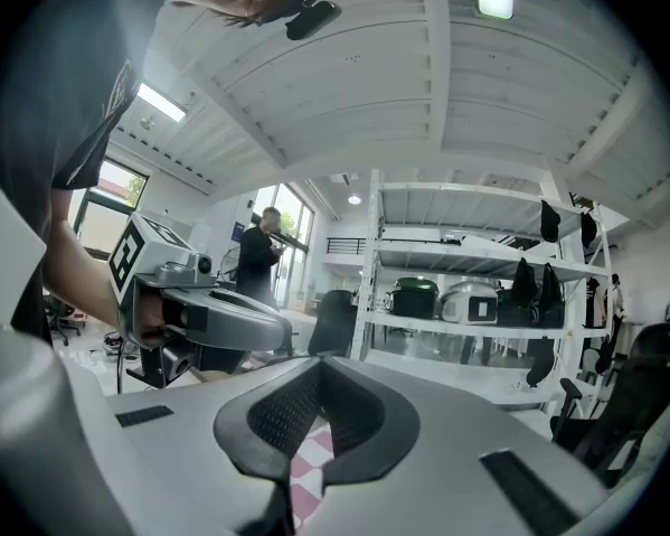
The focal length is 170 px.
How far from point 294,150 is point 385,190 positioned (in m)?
1.606

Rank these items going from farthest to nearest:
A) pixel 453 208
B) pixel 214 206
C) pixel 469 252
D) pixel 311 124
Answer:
1. pixel 214 206
2. pixel 311 124
3. pixel 453 208
4. pixel 469 252

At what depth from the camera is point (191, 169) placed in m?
2.211

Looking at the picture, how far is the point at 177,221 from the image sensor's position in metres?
1.973

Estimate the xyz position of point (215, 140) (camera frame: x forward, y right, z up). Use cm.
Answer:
(167.4, -160.2, 174.2)

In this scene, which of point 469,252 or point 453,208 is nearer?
point 469,252

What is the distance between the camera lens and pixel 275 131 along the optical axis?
1.631 meters

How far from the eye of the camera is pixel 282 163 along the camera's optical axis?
204.7cm

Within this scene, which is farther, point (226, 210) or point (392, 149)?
point (226, 210)

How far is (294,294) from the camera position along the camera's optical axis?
19.450 ft

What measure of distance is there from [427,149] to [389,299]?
165.2cm

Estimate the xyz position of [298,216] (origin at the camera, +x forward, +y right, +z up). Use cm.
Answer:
(590.2, -132.8, 186.7)

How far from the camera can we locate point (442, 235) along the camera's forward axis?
5.365 metres

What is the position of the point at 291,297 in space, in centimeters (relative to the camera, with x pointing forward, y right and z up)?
(587.9, -156.0, -104.2)

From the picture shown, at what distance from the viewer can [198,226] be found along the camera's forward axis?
2.461 meters

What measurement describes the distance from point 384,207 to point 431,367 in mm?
1290

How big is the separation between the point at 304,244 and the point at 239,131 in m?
4.940

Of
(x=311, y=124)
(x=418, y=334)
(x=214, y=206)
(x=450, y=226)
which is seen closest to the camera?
(x=450, y=226)

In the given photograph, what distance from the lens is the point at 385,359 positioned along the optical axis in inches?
46.78

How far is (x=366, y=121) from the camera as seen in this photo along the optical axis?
1437 mm

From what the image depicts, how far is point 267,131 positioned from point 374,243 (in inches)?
75.65

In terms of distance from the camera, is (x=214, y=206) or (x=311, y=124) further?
(x=214, y=206)

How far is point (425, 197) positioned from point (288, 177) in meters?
1.831
